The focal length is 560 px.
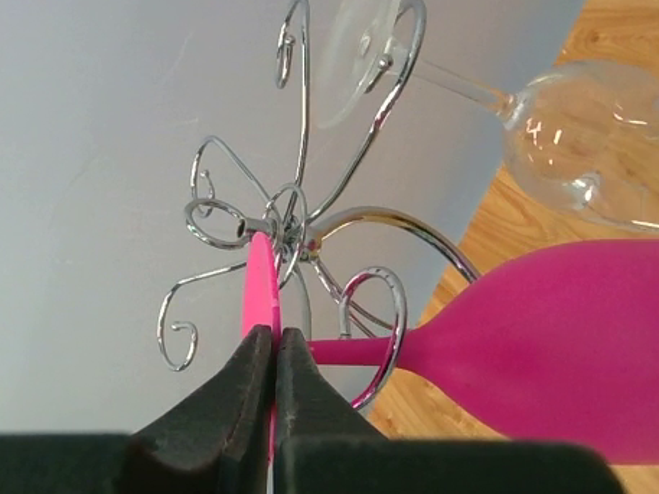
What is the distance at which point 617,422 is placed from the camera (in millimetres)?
171

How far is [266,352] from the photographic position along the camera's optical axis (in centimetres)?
12.1

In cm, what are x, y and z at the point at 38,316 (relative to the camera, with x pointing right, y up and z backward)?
(-29.8, -7.1, -55.5)

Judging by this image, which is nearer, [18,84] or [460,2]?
[18,84]

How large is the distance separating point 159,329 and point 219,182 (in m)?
0.171

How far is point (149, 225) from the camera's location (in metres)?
0.561

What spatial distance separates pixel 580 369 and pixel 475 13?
0.515 meters

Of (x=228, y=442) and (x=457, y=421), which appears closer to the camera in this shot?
(x=228, y=442)

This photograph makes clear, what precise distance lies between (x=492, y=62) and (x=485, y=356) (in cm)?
52.3

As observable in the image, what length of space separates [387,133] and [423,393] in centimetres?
29.4

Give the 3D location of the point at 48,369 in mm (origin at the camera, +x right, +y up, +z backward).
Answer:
(-303, -132, -581)

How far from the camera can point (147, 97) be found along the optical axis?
514 millimetres

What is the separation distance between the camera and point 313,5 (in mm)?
537

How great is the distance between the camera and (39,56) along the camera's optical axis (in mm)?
469

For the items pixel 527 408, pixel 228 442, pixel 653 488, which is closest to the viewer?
pixel 228 442

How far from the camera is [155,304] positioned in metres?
0.597

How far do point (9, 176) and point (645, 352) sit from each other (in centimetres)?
51.3

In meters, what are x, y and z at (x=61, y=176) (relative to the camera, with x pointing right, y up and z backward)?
(-0.250, 0.066, -0.512)

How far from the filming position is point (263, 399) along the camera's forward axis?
96 millimetres

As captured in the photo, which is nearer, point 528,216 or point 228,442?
point 228,442

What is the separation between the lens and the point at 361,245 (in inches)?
25.81

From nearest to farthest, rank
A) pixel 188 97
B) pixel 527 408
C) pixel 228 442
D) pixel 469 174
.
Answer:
1. pixel 228 442
2. pixel 527 408
3. pixel 188 97
4. pixel 469 174

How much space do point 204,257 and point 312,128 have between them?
0.177 m
